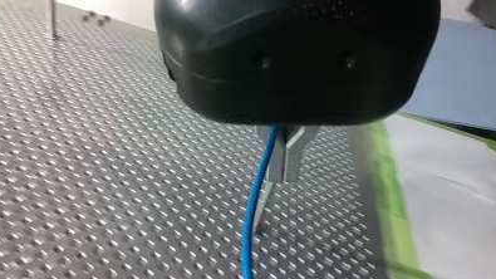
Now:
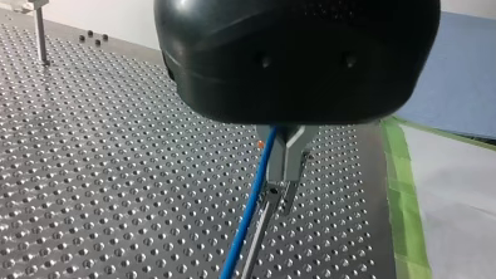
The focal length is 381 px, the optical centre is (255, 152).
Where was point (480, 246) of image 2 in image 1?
[450, 208]
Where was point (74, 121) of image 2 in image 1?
[89, 89]
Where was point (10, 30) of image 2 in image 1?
[18, 7]
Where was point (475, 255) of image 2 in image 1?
[446, 215]
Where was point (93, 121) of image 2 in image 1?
[106, 90]
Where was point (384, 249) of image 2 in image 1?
[370, 205]
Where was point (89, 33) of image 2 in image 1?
[91, 13]
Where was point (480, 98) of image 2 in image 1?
[450, 89]
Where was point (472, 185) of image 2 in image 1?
[443, 161]
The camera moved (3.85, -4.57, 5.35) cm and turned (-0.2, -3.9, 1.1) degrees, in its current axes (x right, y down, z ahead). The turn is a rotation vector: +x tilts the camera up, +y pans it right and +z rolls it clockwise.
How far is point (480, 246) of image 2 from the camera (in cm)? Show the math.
Same point in image 1: (450, 208)
Lens distortion: small
With the camera's turn undone = (450, 208) rotated by (0.2, 3.9, -1.1) degrees = (485, 205)
Disparity in y = 205 - 246 = -41 px
Pixels from centre = 205 - 152 = 53 px
Depth = (focal length * move down - pixels from centre * move ahead) / disparity = (381 * (-4.57) - 53 * 5.35) / (-41) = (-1741.17 - 283.55) / (-41) = -2024.72 / (-41) = 49.4 cm
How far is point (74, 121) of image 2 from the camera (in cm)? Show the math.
Same point in image 1: (89, 89)
Lens distortion: small
With the camera's turn undone = (89, 89) rotated by (0.2, 3.9, -1.1) degrees = (118, 92)
Disparity in x = 118 - 74 = 44 px
Pixels from centre = 118 - 255 = -137 px
Depth = (focal length * move right - pixels from centre * move ahead) / disparity = (381 * 3.85 - (-137) * 5.35) / 44 = (1466.85 - (-732.95)) / 44 = 2199.8 / 44 = 50.0 cm
